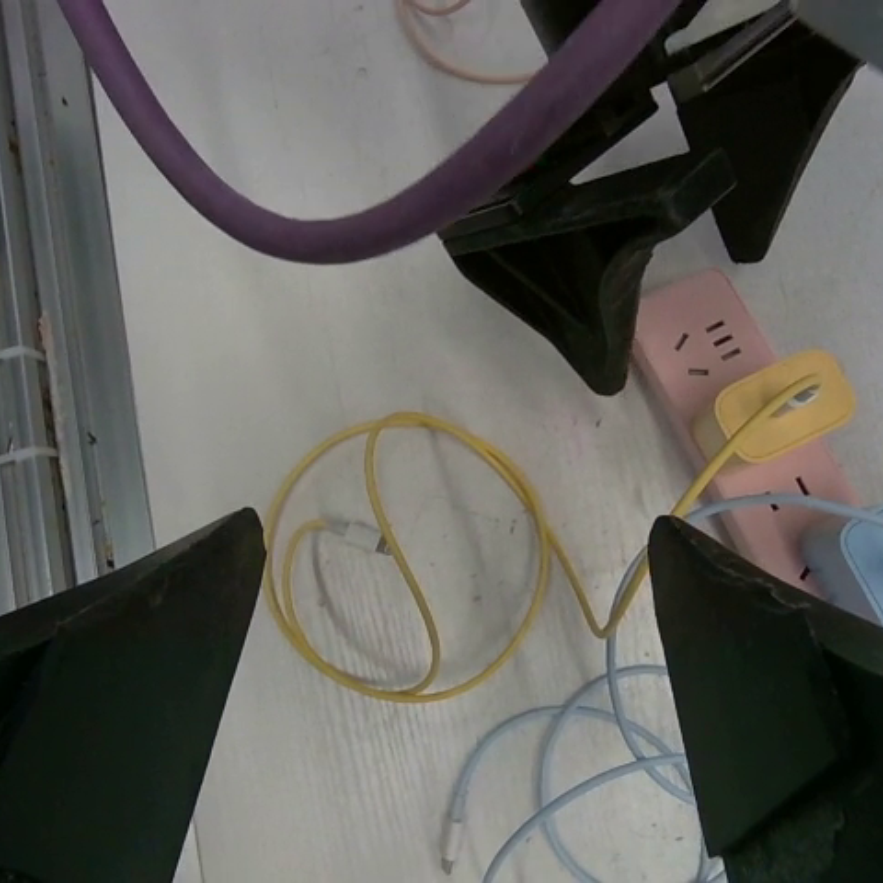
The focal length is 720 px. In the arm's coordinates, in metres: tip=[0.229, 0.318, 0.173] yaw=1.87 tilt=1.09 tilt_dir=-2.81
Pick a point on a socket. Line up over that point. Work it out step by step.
Socket: at (698, 339)
Spot straight below the gripper: (494, 567)
Gap right in the image ≈ 0.081 m
Gap up in the image ≈ 0.086 m
Image right, in the arm's axes = (cos(yaw), sin(yaw)) = (cos(1.87), sin(1.87)) = (-0.295, 0.956)
Image up, in the arm's axes = (-sin(yaw), cos(yaw)) = (-0.956, -0.295)
Move = gap right * image right + gap up * image up = 0.081 * (-0.295, 0.956) + 0.086 * (-0.956, -0.295) = (-0.106, 0.052) m
New position = tip + move = (0.229, 0.318) + (-0.106, 0.052) = (0.123, 0.370) m
Distance to move = sqrt((-0.106)^2 + 0.052^2) = 0.118 m
Lined up to begin with (within 0.02 m)? 0.118 >= 0.02, so no
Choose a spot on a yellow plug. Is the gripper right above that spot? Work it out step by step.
Yellow plug: at (825, 409)
Spot straight below the gripper: (494, 567)
Gap right in the image ≈ 0.111 m
Gap up in the image ≈ 0.046 m
Image right, in the arm's axes = (cos(yaw), sin(yaw)) = (cos(1.87), sin(1.87)) = (-0.295, 0.956)
Image up, in the arm's axes = (-sin(yaw), cos(yaw)) = (-0.956, -0.295)
Move = gap right * image right + gap up * image up = 0.111 * (-0.295, 0.956) + 0.046 * (-0.956, -0.295) = (-0.077, 0.093) m
New position = tip + move = (0.229, 0.318) + (-0.077, 0.093) = (0.152, 0.411) m
Distance to move = sqrt((-0.077)^2 + 0.093^2) = 0.121 m
Lined up (within 0.02 m)? 0.121 >= 0.02, so no
